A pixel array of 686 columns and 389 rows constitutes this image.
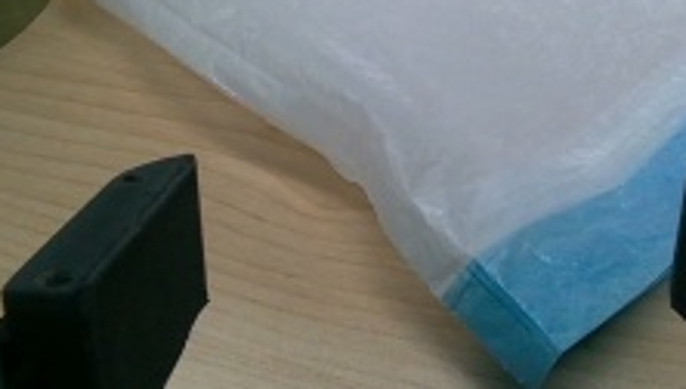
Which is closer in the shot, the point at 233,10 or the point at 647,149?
the point at 647,149

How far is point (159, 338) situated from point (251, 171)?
0.421 feet

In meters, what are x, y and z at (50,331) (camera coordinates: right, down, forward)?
(-0.029, 0.013, 0.068)

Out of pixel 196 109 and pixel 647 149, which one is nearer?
pixel 647 149

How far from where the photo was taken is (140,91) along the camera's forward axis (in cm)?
25.0

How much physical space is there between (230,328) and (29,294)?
0.11 metres

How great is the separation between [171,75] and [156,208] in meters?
0.18

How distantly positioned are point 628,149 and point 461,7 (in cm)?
9.9

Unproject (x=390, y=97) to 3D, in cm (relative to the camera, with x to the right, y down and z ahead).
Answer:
(1.6, -3.3, 22.6)

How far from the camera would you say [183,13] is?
28.6 cm

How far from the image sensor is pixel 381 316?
0.17 metres

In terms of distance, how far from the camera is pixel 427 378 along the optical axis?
6.05 inches

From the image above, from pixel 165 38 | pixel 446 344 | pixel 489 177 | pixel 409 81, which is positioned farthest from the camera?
pixel 165 38

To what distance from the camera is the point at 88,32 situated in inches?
11.35

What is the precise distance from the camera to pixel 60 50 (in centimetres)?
28.0

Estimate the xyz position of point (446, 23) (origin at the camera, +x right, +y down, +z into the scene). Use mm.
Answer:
(40, -66, 252)

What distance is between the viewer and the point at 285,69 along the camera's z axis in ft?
0.80

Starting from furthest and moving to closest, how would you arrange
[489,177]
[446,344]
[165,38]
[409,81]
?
1. [165,38]
2. [409,81]
3. [489,177]
4. [446,344]

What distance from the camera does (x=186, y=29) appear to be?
274 millimetres

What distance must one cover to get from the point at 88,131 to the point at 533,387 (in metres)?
0.17

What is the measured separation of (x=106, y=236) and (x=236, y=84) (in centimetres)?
16.3

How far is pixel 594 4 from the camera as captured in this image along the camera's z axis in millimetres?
244
